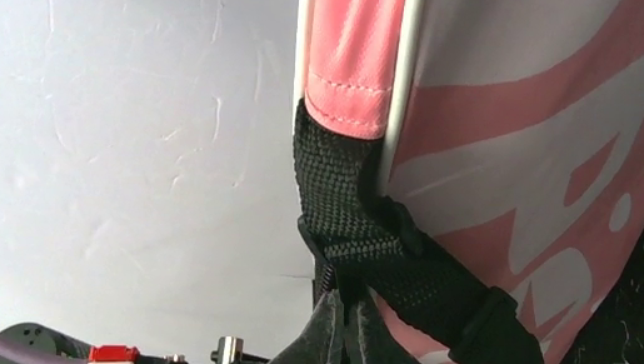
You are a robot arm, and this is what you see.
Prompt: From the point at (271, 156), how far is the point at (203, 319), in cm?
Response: 26.8

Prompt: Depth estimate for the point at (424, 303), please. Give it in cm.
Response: 14.2

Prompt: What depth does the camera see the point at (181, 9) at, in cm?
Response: 71.3

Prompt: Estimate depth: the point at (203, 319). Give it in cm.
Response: 81.8

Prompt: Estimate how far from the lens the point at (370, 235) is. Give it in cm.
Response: 12.9

